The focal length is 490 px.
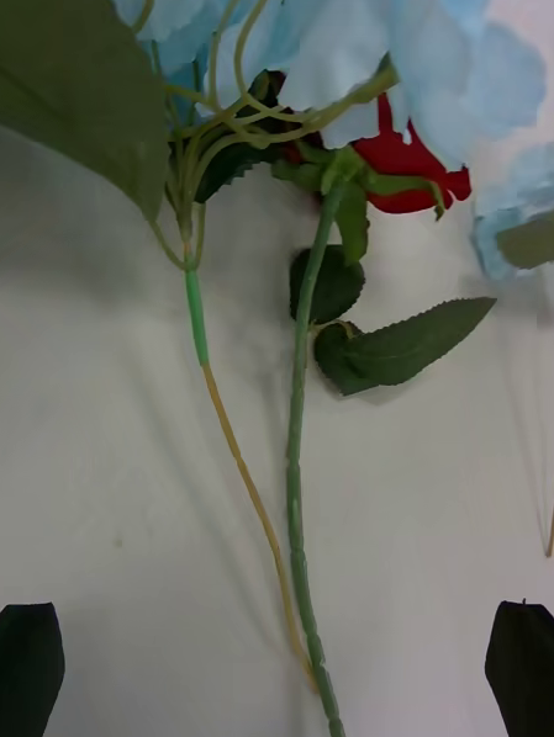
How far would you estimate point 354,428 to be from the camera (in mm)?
228

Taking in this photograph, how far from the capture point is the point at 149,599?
0.505 feet

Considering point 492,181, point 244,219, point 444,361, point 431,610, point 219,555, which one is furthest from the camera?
point 492,181

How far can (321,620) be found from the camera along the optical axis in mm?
198

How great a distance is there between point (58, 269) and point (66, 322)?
0.017 metres

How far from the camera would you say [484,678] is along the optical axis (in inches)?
10.43

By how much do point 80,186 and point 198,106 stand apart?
0.059m

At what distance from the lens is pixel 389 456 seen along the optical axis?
0.789 ft

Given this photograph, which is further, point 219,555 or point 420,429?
point 420,429

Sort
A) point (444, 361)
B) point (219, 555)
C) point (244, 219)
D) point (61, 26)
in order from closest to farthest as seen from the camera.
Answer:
point (61, 26) < point (219, 555) < point (244, 219) < point (444, 361)

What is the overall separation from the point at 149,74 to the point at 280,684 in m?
0.202

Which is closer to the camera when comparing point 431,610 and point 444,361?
point 431,610

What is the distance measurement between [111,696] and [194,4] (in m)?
0.188

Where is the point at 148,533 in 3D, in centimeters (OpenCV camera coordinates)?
(-4.2, 5.4, 15.7)

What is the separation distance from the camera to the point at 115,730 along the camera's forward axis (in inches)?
5.55

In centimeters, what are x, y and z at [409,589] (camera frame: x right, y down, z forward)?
(6.5, 10.9, 23.5)

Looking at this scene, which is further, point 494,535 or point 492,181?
point 492,181

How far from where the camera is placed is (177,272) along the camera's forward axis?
0.588 feet

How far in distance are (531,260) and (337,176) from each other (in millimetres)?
172

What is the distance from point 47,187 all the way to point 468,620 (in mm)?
288

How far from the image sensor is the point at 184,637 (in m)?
0.159

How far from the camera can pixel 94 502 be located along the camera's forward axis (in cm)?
14.8

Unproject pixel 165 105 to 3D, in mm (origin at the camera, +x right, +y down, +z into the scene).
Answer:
(-29, -69, 127)
